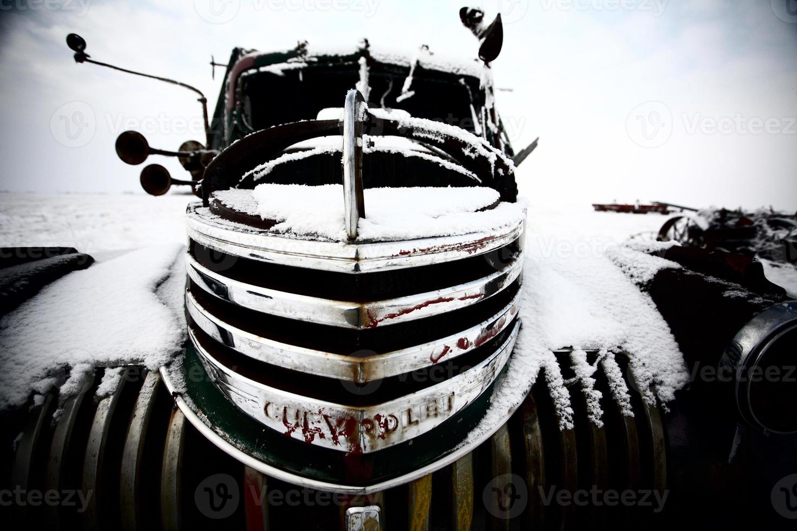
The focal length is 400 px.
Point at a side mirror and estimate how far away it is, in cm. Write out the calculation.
Position in the image: (492, 41)
Edges: (485, 62), (500, 13)
Apparent span = √((500 − 485)² + (62 − 13)²) = 51 px
Actual span ≈ 14.2 cm
Depth = focal length × actual span / apparent span = 400 × 14.2 / 51 = 111.4 cm
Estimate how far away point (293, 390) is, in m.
0.630
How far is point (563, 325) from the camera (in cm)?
94.4
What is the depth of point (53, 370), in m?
0.796
